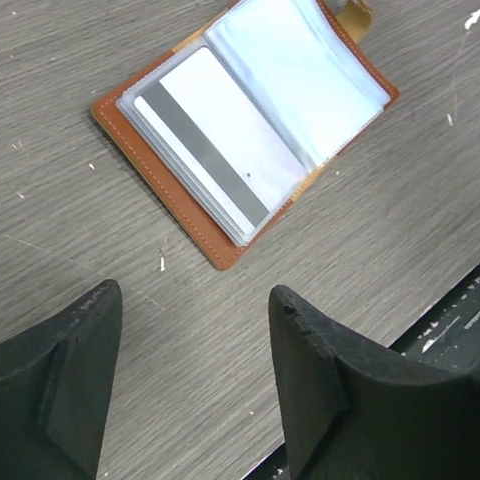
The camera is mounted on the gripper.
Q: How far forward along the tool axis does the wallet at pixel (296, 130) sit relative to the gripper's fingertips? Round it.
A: around 12 centimetres
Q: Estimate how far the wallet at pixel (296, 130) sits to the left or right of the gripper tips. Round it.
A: 5 centimetres right
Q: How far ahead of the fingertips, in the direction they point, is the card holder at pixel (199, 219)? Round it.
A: around 6 centimetres
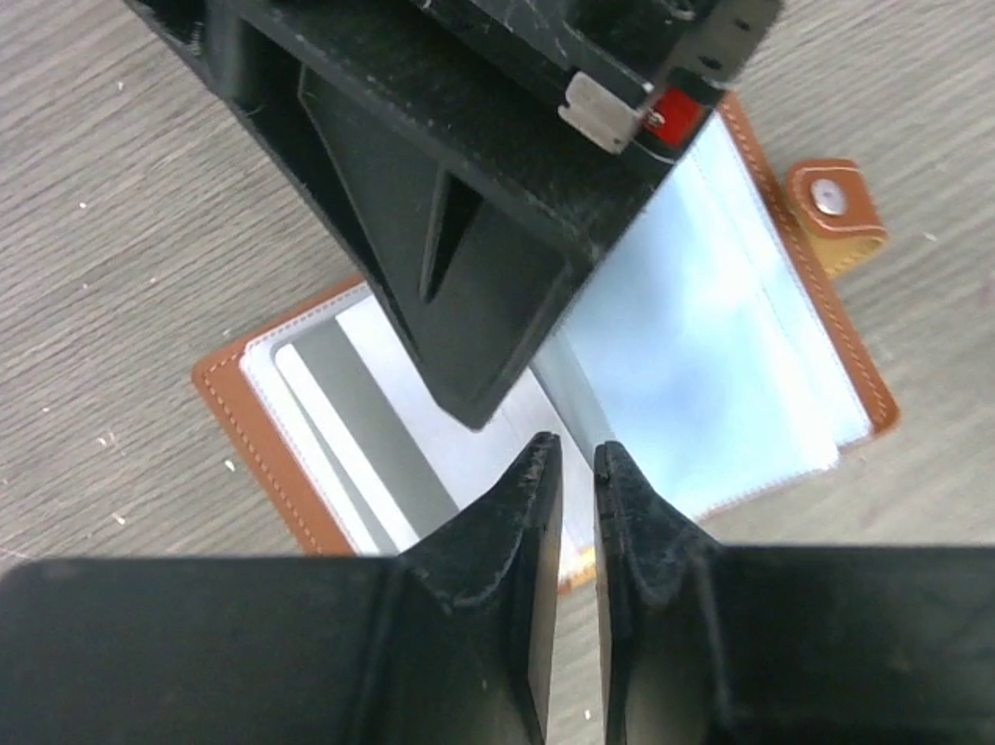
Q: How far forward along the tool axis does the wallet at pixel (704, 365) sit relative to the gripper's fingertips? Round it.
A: around 3 centimetres
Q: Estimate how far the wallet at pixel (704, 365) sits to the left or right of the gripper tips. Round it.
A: 3 centimetres right
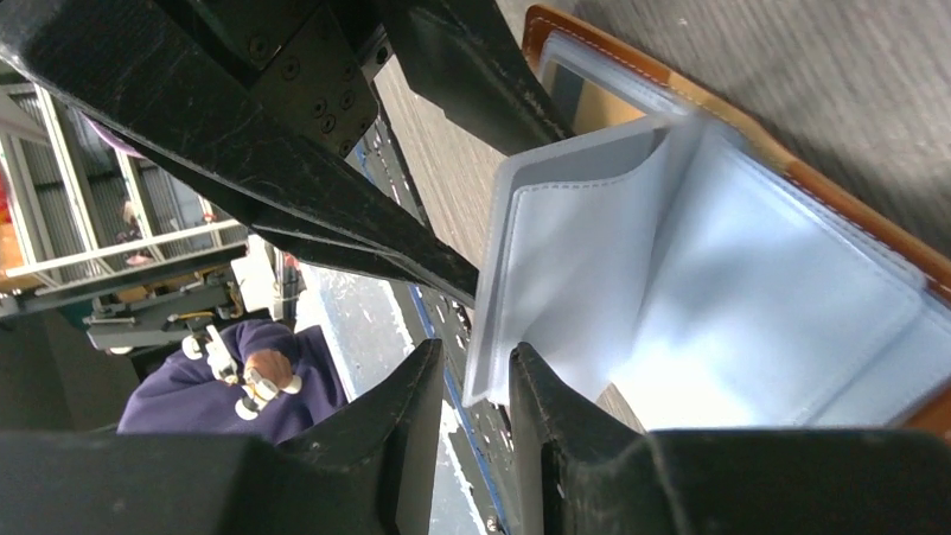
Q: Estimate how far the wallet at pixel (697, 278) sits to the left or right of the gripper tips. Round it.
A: 6 centimetres right
